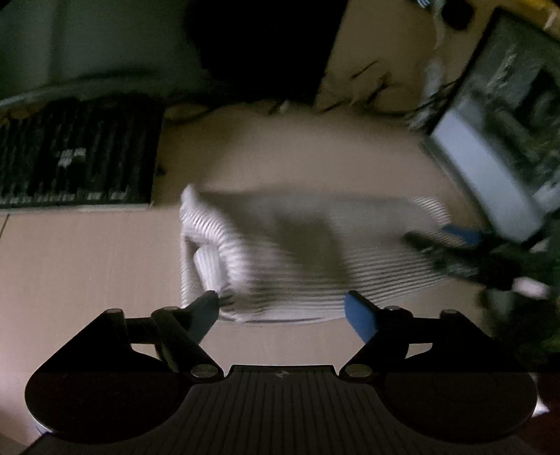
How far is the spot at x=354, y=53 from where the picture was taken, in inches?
15.2 inches
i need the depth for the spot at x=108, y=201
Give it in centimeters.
21.4 centimeters
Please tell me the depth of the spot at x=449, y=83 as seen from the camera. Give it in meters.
0.416 meters
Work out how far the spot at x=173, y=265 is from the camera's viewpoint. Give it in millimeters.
216 millimeters
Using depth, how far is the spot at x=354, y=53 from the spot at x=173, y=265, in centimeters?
46.2 centimeters
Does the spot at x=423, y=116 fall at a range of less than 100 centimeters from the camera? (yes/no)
yes
